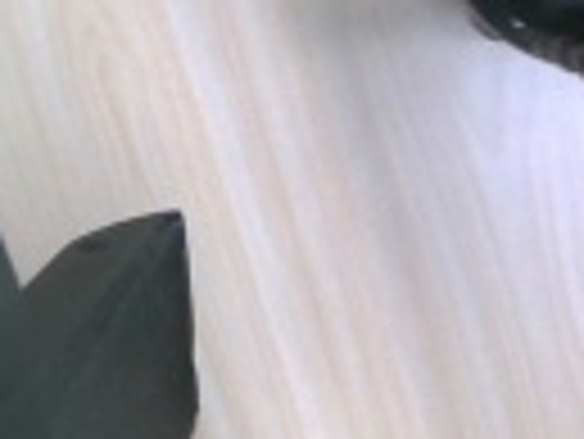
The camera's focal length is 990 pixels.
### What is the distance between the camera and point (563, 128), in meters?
roughly 0.467 meters

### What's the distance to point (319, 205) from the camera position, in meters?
roughly 0.484 meters

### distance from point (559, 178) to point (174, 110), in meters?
roughly 0.188 meters

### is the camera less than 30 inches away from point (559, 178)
yep

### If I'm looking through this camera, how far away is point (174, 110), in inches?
roughly 18.7 inches

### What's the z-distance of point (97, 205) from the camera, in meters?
roughly 0.489 meters

